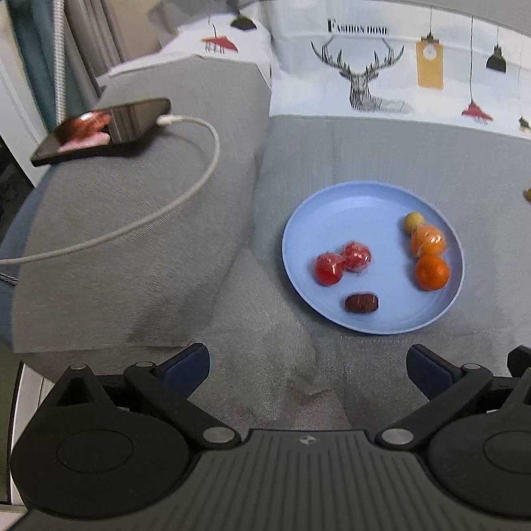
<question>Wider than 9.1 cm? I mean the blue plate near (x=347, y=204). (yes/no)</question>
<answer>yes</answer>
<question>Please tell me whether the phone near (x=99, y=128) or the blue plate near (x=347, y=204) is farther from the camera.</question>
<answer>the blue plate</answer>
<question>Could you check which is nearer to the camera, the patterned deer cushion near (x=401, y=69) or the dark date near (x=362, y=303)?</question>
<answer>the dark date</answer>
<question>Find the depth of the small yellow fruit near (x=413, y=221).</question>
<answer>34 cm</answer>
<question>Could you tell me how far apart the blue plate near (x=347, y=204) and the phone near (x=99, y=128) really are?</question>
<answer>29 cm</answer>
